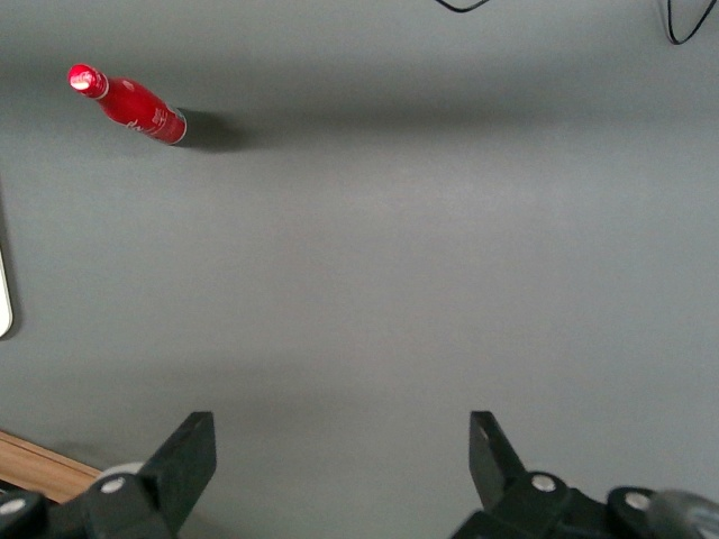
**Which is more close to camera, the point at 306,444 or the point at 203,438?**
In the comparison between the point at 306,444 and the point at 203,438, the closer to the camera is the point at 203,438.

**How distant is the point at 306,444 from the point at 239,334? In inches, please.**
The straight-line distance between the point at 239,334 and the point at 306,444 is 7.3 inches.

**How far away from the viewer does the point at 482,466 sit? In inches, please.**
The depth of the point at 482,466 is 4.9 inches.

